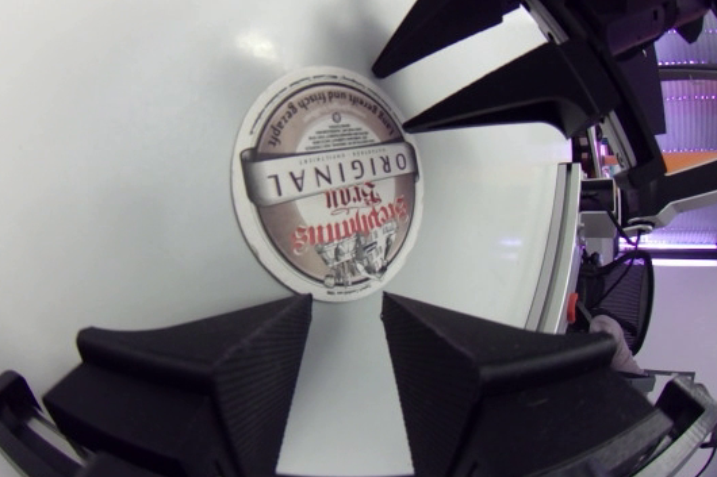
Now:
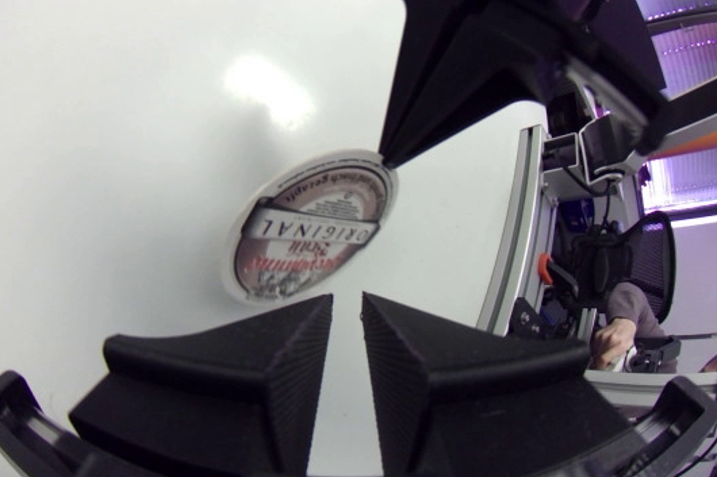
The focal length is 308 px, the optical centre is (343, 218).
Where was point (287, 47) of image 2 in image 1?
hidden
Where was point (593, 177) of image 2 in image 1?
[625, 224]
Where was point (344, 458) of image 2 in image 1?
out of view
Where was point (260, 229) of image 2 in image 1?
moved
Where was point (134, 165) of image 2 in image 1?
[197, 152]
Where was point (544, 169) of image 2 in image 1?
[582, 209]
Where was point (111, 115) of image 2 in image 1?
[162, 56]
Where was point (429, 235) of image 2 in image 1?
[500, 273]
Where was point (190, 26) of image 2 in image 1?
out of view
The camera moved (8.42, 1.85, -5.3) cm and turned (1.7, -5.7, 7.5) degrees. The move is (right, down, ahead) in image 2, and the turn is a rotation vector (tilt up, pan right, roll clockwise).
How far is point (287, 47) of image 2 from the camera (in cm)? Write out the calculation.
In image 1: hidden, so can't triangulate
Depth by eye ~ 21.9 cm
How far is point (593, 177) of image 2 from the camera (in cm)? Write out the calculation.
In image 1: (625, 224)
Lens distortion: too large to triangulate
Depth by eye ~ 29.9 cm
